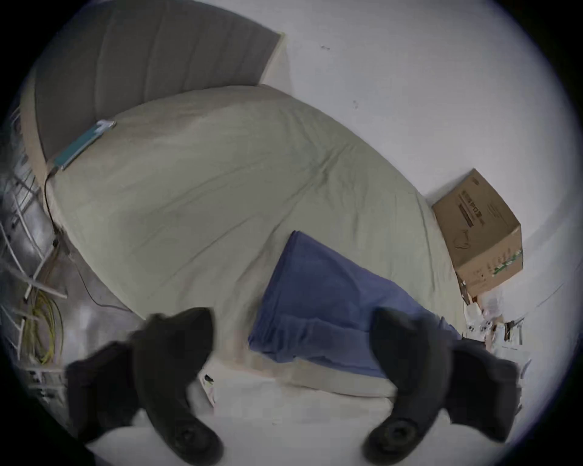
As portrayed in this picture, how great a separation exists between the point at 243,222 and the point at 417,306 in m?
0.405

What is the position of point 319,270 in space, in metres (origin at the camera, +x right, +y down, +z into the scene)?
(0.040, 0.051, 0.239)

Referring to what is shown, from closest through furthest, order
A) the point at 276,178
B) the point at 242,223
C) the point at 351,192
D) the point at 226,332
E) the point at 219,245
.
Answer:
the point at 226,332 < the point at 219,245 < the point at 242,223 < the point at 276,178 < the point at 351,192

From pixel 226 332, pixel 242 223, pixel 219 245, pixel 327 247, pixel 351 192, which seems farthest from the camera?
pixel 351 192

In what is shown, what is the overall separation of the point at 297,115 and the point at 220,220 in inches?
24.88

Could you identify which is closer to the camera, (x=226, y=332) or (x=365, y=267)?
(x=226, y=332)

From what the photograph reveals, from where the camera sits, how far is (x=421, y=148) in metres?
0.834

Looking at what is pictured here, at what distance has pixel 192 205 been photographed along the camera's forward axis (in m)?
0.207

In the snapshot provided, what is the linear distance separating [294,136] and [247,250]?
0.407 meters

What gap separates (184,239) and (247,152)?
23.0 centimetres

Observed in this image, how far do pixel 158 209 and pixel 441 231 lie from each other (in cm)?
133.1

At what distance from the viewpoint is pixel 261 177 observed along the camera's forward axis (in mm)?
299

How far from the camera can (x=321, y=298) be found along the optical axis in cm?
21.6

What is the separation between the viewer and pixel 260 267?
0.681 ft

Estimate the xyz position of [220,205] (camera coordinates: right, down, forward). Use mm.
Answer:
(-101, -39, 228)

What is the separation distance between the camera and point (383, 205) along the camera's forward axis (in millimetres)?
493

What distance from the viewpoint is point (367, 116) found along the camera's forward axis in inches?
32.74

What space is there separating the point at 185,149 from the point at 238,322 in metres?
0.300

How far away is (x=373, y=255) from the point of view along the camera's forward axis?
329 millimetres

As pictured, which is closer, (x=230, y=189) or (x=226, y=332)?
(x=226, y=332)

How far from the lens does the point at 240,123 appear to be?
1.253 feet

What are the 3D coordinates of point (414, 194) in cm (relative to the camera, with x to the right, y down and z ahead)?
(74.2, -23.8, 86.3)

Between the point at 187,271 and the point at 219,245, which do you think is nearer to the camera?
the point at 187,271
